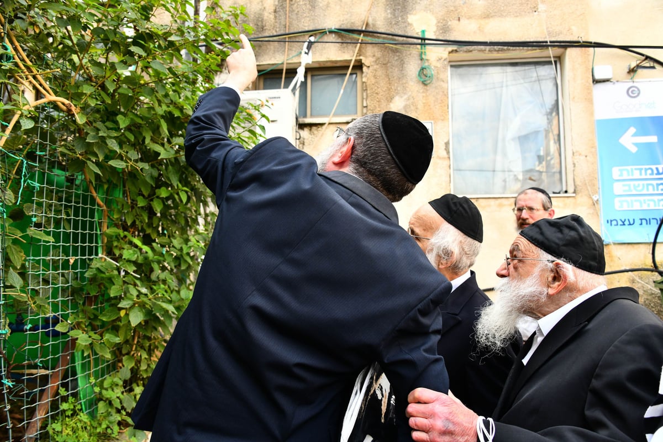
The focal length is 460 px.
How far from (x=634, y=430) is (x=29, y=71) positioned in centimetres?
298

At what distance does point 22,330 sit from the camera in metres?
2.38

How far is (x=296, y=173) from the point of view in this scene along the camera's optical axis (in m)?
1.44

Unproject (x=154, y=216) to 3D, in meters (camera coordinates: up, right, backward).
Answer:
(0.03, -1.17, -3.01)

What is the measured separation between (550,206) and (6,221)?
414 cm

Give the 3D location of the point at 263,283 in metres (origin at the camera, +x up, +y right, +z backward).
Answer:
(-0.19, -0.20, -1.35)

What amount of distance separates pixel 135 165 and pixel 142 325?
0.99 metres

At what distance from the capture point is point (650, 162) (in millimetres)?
5566

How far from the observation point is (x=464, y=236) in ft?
9.23

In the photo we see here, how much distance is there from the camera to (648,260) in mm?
5449

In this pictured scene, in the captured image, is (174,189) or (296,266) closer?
(296,266)

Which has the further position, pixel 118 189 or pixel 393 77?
pixel 393 77

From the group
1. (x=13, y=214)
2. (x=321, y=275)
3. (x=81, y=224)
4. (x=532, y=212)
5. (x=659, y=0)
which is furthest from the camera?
(x=659, y=0)

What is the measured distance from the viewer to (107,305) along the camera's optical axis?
2750 millimetres

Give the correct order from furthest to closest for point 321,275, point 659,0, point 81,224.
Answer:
1. point 659,0
2. point 81,224
3. point 321,275

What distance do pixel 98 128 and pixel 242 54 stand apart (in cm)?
113

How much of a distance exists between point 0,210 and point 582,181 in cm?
587

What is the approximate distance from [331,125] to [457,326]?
4225 mm

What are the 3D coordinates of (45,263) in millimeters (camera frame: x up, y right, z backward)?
(-234, -1581, -2521)

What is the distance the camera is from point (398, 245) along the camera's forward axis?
140 cm

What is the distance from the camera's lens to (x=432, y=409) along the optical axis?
1378mm

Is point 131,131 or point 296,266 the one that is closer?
point 296,266

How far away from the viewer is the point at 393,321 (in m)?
1.33
